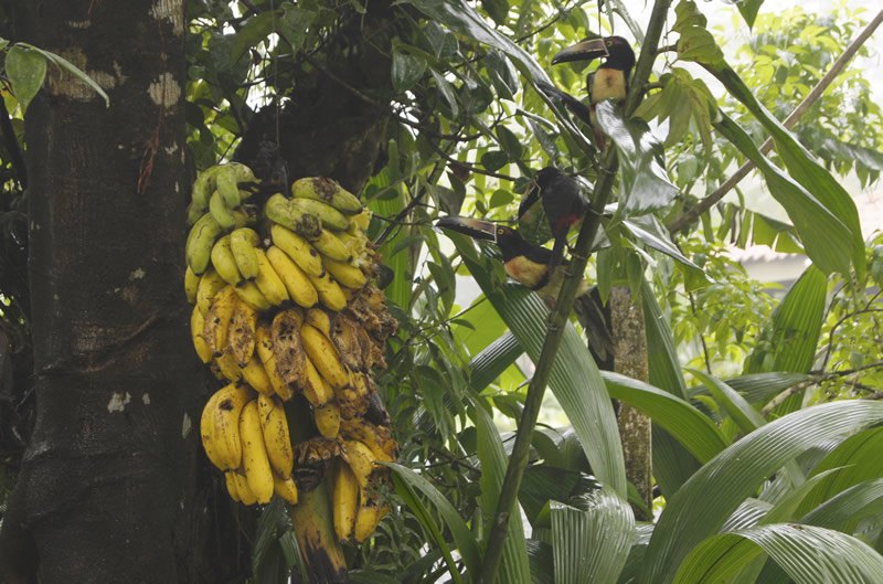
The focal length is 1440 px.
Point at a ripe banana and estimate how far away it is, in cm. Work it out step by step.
Location: (255, 454)
Endpoints: (247, 403), (263, 502)
Apparent size = √((263 − 247)² + (502 − 403)²) = 100 px
Physical size ≈ 15.6 cm
Distance from the camera = focal length × physical size ÷ apparent size = 1440 × 15.6 ÷ 100 = 224.6 cm
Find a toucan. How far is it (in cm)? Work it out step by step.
Location: (540, 276)
Endpoints: (447, 216), (610, 340)
Apparent size = √((610 − 447)² + (340 − 216)²) = 205 px
Physical size ≈ 36.1 cm
Distance from the camera = focal length × physical size ÷ apparent size = 1440 × 36.1 ÷ 205 = 253.6 cm
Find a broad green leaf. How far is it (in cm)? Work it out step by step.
Location: (565, 369)
Endpoints: (457, 234), (625, 492)
Apparent size = √((625 − 457)² + (492 − 234)²) = 308 px
Physical size ≈ 63.7 cm
Distance from the camera = focal length × physical size ÷ apparent size = 1440 × 63.7 ÷ 308 = 297.8 cm
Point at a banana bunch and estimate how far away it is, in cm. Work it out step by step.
Location: (290, 342)
Endpoints: (244, 167), (337, 538)
Apparent size = √((337 − 244)² + (538 − 167)²) = 382 px
Physical size ≈ 59.8 cm
Distance from the camera = focal length × physical size ÷ apparent size = 1440 × 59.8 ÷ 382 = 225.4 cm
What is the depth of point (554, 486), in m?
3.09
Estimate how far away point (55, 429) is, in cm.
240.6
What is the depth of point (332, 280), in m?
2.28
